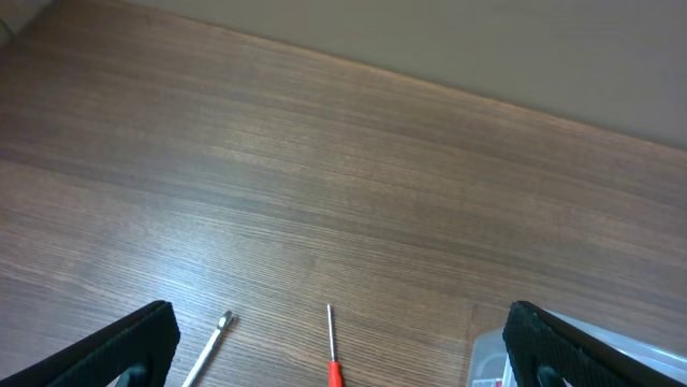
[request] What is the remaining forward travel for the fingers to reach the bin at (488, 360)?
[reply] 15.0 centimetres
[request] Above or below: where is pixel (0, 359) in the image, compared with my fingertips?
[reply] Below
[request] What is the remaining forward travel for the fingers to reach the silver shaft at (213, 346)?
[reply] 14.7 centimetres
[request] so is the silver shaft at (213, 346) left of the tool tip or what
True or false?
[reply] True
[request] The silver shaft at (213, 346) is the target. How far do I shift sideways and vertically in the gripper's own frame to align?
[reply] Left by 11.7 centimetres and down by 18.5 centimetres
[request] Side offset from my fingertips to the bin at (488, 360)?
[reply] Right by 13.4 centimetres
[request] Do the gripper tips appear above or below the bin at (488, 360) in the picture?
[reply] Above
